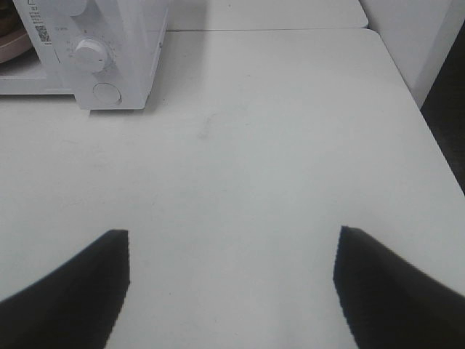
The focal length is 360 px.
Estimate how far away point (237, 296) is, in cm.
35.8
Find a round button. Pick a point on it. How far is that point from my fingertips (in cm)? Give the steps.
Where the fingertips would meet: pixel (232, 255), depth ≈ 12.0 cm
Round button: pixel (91, 54), depth ≈ 43.7 cm
Forward = object depth − fingertip depth = 43.7 − 12.0 = 31.7 cm
Right of the fingertips ≈ -16.9 cm
Down from the fingertips ≈ -15.8 cm
Straight-line distance = √(forward² + right² + down²) = √(31.7² + (-16.9)² + (-15.8)²) = 39.2 cm
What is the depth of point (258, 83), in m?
0.583
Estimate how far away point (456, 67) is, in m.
0.549
